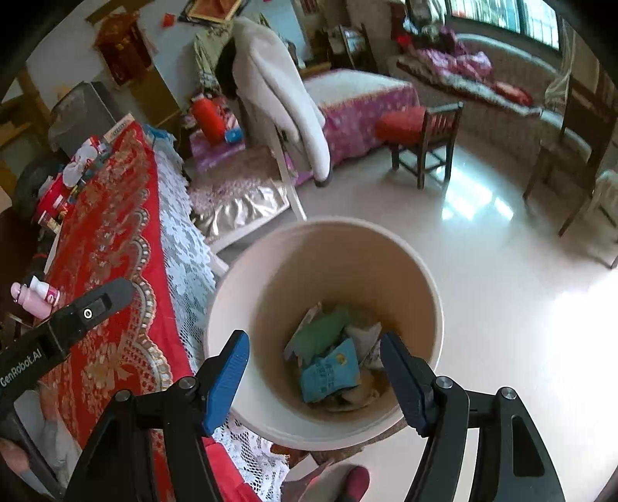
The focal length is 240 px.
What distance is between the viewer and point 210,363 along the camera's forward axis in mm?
87

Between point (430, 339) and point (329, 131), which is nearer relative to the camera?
point (430, 339)

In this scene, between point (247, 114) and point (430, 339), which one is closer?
point (430, 339)

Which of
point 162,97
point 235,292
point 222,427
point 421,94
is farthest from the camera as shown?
point 162,97

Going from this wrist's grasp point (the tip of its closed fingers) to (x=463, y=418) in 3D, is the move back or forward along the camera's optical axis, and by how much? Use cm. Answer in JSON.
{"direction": "back", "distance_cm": 7.7}

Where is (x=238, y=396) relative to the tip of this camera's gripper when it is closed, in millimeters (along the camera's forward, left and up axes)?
(104, 82, -99)

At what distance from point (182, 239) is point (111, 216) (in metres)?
0.253

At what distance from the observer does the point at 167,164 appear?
2.125 feet

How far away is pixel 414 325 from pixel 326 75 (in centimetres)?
215.5

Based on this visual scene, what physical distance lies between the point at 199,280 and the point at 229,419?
0.924 ft

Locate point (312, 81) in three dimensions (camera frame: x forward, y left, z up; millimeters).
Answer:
(1475, -15, 1581)

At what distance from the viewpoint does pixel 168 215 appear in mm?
449

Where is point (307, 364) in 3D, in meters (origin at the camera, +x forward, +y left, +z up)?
(0.384, 0.005, -0.152)

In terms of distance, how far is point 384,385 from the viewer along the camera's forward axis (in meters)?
0.352

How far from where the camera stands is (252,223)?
802mm

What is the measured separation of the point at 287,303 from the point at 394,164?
4.194ft

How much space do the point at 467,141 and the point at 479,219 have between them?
89.8 cm

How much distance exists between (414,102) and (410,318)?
66.29 inches

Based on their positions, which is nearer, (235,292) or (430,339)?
(430,339)

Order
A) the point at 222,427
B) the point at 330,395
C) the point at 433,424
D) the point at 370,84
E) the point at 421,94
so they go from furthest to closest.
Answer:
the point at 421,94
the point at 370,84
the point at 330,395
the point at 222,427
the point at 433,424

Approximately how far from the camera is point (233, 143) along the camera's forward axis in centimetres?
110.3

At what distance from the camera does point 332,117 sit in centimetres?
114.3

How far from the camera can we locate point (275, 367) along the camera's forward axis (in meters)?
0.394

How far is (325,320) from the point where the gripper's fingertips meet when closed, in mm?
308

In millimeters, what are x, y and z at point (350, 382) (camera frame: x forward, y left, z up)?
(334, -60, -164)

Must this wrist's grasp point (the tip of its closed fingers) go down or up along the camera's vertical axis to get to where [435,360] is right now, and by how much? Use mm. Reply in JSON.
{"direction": "down", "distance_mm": 42}

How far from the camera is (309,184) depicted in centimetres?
140.1
